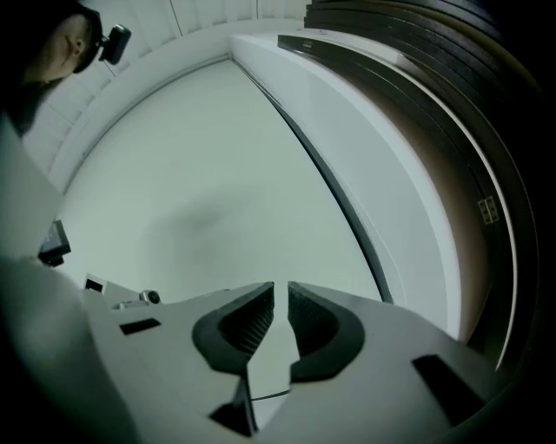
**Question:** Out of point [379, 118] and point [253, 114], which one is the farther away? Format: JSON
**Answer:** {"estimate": "point [253, 114]"}

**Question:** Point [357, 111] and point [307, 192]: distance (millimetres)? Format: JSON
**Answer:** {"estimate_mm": 300}

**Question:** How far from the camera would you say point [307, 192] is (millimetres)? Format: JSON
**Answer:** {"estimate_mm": 468}

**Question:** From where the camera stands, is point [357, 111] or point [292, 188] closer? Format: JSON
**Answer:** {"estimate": "point [357, 111]"}

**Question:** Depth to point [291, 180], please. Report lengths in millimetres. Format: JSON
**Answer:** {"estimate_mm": 471}

